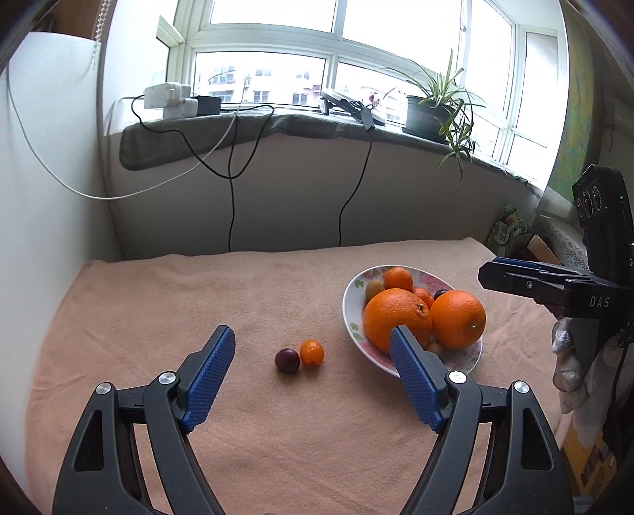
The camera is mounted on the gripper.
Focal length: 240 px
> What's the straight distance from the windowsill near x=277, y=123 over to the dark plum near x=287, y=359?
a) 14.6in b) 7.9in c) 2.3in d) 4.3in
a)
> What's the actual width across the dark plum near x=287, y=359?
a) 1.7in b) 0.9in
b)
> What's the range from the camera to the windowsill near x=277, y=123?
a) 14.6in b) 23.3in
a)
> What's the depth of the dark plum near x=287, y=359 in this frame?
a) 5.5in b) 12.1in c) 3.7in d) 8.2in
d)
